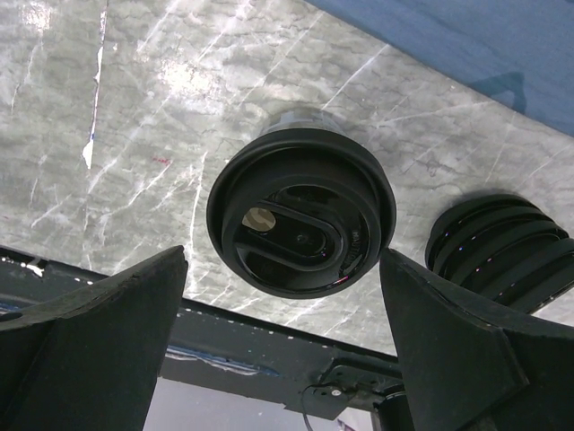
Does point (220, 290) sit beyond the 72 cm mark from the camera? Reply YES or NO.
NO
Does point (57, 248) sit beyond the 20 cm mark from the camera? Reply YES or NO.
YES
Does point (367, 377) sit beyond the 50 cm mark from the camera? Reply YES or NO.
NO
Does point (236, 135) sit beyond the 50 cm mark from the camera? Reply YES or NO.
NO
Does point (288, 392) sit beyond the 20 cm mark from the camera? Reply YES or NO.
YES
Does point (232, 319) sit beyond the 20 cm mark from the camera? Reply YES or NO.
YES
